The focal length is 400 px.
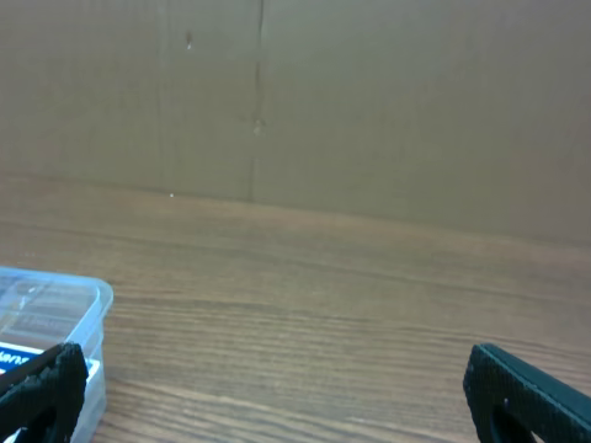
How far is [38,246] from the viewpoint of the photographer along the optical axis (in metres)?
0.46

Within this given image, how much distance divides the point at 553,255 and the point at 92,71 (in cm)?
70.8

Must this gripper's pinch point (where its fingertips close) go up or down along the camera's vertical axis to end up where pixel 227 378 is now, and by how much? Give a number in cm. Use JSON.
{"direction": "down", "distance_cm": 9.2}

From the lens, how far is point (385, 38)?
0.53 meters

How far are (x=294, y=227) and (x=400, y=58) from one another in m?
0.27

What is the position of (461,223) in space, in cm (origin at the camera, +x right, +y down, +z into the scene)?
(25.2, 0.3, 62.6)

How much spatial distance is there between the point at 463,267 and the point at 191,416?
0.38 meters

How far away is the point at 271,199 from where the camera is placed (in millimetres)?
634

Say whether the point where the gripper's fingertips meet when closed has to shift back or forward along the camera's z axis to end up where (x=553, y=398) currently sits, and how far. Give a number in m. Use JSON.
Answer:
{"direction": "back", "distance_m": 0.026}

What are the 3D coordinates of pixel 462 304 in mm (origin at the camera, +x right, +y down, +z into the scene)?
(181, 91, 447)

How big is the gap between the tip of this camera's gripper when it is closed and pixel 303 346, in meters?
0.28

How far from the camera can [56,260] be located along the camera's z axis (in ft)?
1.44

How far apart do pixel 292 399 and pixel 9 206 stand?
19.60 inches

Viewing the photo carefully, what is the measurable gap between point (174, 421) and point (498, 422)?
0.25m

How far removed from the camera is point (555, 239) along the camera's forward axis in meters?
0.62

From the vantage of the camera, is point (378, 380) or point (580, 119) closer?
point (378, 380)

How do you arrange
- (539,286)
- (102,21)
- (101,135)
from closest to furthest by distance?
(539,286), (102,21), (101,135)

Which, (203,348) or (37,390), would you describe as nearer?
(37,390)

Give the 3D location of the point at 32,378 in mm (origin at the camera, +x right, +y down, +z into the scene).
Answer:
(-51, 30, 74)

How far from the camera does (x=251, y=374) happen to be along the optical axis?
1.068 ft

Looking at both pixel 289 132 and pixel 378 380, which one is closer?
pixel 378 380

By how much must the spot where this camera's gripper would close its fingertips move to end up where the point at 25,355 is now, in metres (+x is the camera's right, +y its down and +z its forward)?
(-0.179, 0.057, 0.166)

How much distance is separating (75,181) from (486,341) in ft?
2.07

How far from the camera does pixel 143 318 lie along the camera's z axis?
371mm

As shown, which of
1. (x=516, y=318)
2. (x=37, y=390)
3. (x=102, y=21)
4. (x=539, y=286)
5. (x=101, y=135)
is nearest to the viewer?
(x=37, y=390)

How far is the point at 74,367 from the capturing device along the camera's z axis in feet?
0.29

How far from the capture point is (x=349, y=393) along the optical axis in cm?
32.1
